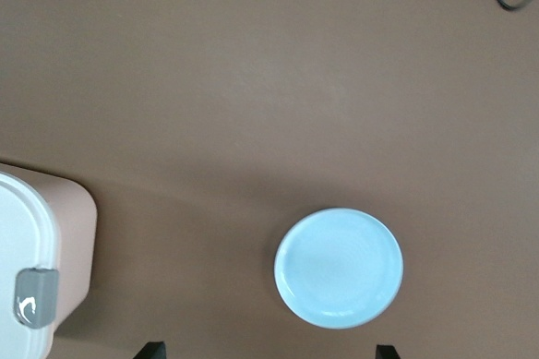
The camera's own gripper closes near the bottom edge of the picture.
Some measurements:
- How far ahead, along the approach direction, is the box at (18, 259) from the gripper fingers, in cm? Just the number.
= 19.8
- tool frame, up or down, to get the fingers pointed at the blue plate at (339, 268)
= down
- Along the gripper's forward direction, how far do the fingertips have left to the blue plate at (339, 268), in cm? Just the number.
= 36.2
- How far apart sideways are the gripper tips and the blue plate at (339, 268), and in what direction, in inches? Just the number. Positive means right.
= +3.0
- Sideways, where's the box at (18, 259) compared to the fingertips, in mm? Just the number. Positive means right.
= -269
